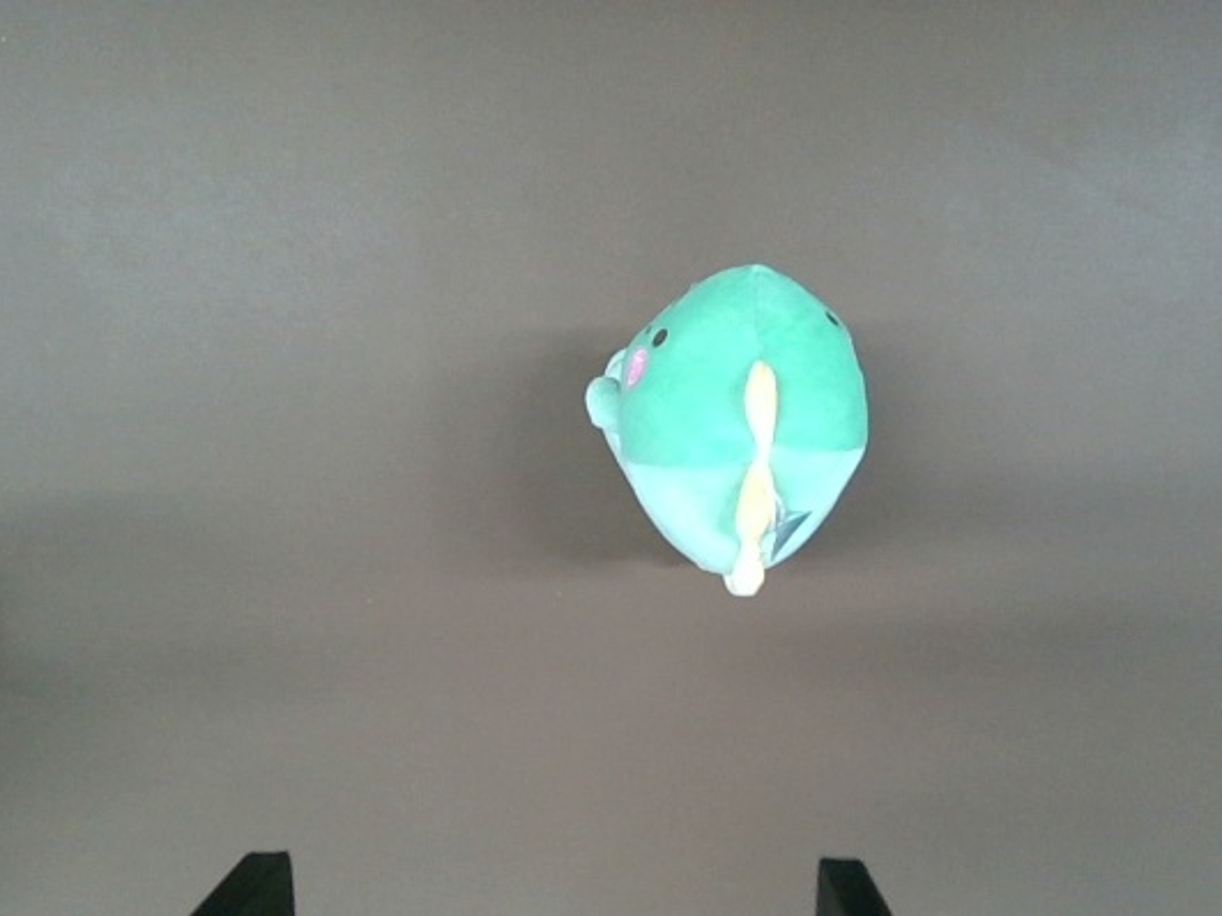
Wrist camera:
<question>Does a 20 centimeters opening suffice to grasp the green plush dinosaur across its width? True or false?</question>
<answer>true</answer>
